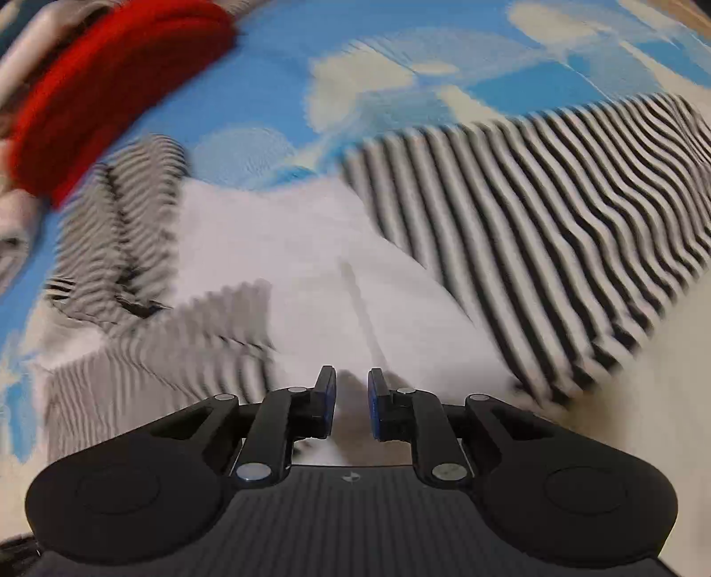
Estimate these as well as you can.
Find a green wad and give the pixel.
I don't see a green wad.
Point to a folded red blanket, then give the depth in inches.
102,89, 15.6 in
